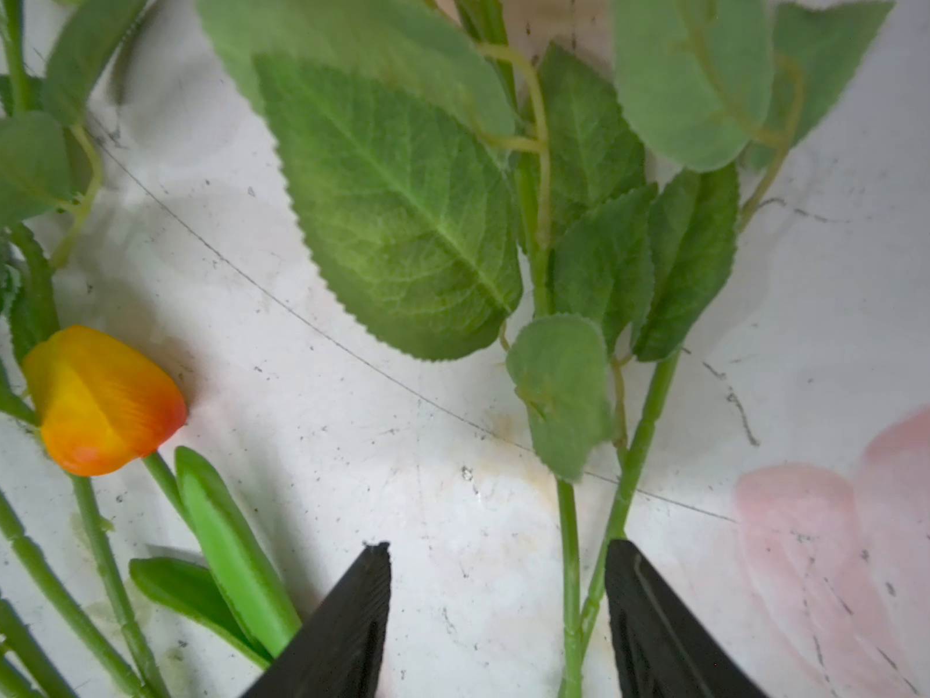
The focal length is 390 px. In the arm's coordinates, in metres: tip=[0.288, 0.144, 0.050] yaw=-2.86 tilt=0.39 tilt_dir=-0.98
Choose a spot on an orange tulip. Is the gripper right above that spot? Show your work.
Orange tulip: at (110, 405)
Where the gripper would land: (510, 490)
Error right in the picture ≈ -0.119 m
Error up in the picture ≈ 0.029 m
Picture right, in the arm's axes = (cos(yaw), sin(yaw)) = (cos(-2.86), sin(-2.86)) = (-0.961, -0.278)
Picture up, in the arm's axes = (-sin(yaw), cos(yaw)) = (0.278, -0.961)
Move = error right × picture right + error up × picture up = -0.119 × (-0.961, -0.278) + 0.029 × (0.278, -0.961) = (0.122, 0.005) m
Target = tip + move = (0.288, 0.144) + (0.122, 0.005) = (0.410, 0.149) m
Length of the move = √(0.122² + 0.005²) = 0.122 m
Lined up (within 0.02 m)? 0.122 ≥ 0.02, so no
